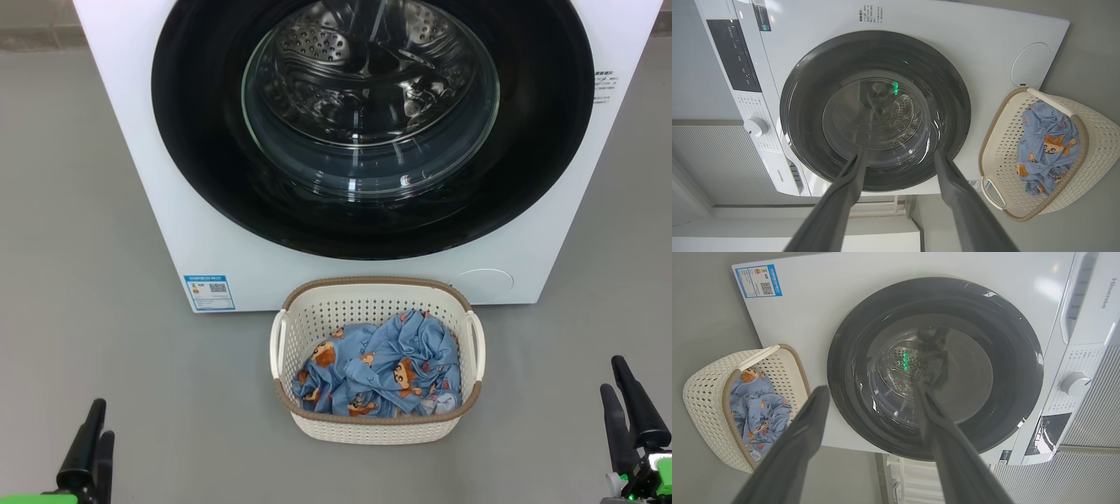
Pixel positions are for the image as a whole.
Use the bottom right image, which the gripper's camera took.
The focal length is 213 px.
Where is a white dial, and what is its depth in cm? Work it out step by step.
Location: (1074, 383)
Edges: (1068, 394), (1083, 373)
Size in pixels = sqrt((1083 - 1068)**2 + (394 - 373)**2) = 26 px
Physical size ~ 5.2 cm
Depth = focal length * physical size / size in pixels = 213 * 5.2 / 26 = 42.6 cm
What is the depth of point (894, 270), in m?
0.406
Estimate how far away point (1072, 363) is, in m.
0.416
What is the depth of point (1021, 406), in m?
0.453
